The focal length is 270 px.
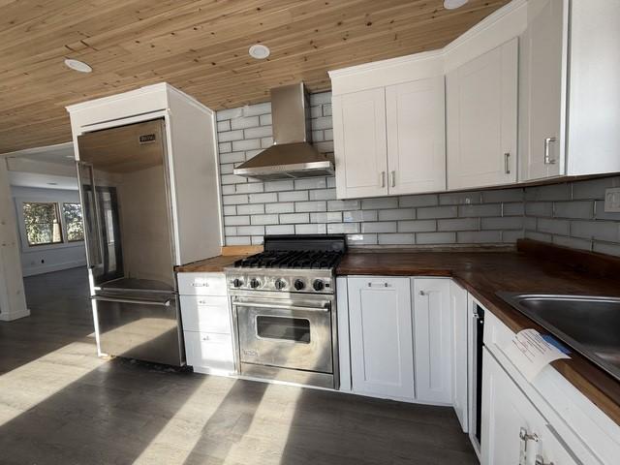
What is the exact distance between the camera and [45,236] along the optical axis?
26.1ft

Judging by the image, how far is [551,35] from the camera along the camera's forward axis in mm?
1221

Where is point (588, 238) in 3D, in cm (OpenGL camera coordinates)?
(156, -4, -152)

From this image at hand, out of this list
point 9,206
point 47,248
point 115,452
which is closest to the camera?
point 115,452

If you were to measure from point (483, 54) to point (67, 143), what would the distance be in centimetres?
483

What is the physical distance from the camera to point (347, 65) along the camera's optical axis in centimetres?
213

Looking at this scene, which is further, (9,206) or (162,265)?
(9,206)

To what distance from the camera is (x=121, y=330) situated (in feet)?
8.34

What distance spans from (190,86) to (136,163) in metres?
0.81

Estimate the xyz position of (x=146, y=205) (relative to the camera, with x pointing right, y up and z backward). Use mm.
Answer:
(-1423, 232, -2359)

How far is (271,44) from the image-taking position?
1.81m

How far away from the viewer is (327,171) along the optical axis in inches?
89.6

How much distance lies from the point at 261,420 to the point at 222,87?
2.64 m

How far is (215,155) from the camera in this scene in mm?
2895

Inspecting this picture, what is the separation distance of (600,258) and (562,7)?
119cm

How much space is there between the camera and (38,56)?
1820 millimetres

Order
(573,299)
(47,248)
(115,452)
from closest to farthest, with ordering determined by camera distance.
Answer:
(573,299) → (115,452) → (47,248)

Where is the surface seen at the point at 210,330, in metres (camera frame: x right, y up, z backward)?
(-0.85, -0.84, -2.32)

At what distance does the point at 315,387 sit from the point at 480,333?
129 cm

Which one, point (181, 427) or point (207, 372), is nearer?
point (181, 427)

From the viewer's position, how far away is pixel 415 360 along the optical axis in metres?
1.83

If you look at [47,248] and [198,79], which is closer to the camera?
[198,79]

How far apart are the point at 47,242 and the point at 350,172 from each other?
32.8ft
